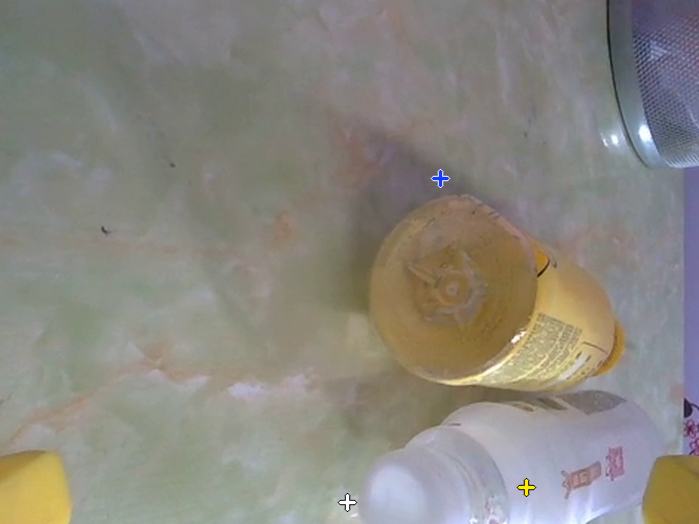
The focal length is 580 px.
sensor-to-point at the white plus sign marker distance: 9.2 inches
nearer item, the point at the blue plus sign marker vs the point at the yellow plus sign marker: the point at the yellow plus sign marker
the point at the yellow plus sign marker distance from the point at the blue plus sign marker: 5.7 inches
